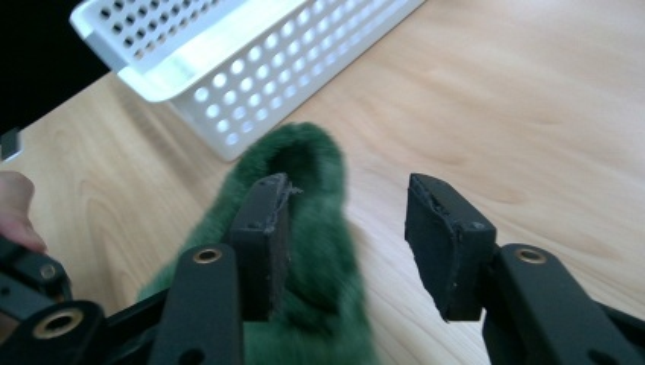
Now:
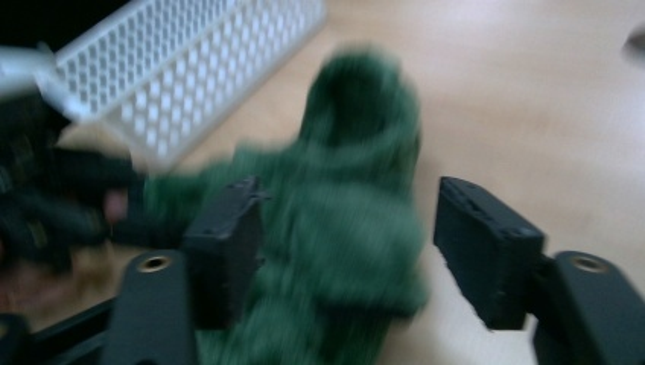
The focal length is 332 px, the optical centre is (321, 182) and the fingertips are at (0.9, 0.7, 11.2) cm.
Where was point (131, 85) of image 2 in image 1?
[209, 60]
